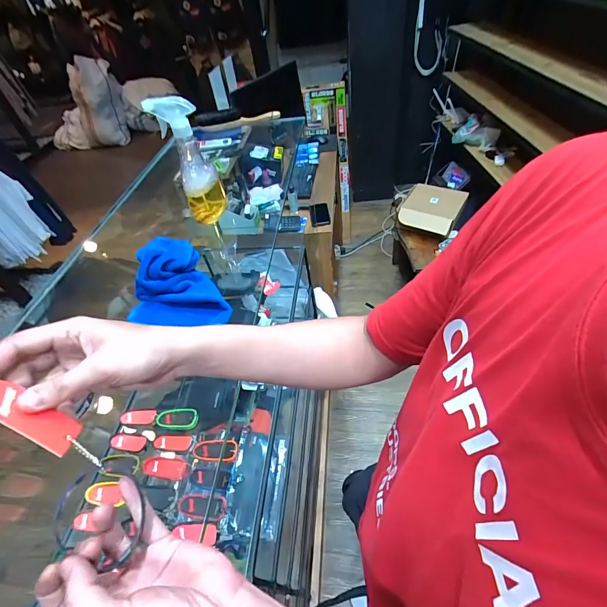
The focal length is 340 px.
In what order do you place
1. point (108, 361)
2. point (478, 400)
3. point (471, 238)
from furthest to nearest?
point (471, 238) → point (108, 361) → point (478, 400)

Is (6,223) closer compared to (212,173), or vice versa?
(212,173)

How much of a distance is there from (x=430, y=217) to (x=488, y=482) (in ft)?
4.941

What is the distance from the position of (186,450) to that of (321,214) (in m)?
1.018

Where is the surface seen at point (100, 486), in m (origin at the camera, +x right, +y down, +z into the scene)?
(-0.371, 0.334, 0.621)

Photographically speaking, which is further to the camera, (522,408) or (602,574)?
(522,408)

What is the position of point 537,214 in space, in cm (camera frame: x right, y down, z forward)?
(16.7, -6.3, 24.2)

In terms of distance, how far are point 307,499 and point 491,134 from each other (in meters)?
1.858

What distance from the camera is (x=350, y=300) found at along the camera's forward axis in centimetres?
205.4

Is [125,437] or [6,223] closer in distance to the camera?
[125,437]

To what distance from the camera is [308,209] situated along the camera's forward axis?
1396 millimetres

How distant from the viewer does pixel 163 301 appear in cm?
50.9

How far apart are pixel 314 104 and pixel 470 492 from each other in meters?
1.845

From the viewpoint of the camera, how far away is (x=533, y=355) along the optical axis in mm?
203

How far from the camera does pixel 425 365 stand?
13.64 inches

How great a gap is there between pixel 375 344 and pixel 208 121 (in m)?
0.829

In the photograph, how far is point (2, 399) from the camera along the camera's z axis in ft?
0.809

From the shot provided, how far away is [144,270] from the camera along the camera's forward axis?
0.492 meters

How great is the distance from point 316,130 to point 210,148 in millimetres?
754

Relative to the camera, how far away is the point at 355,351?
40.7 cm

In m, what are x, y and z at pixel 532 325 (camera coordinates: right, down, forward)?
(0.142, 0.013, 0.211)

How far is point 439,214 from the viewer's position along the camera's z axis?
1.562 m

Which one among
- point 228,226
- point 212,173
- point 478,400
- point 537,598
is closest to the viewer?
point 537,598
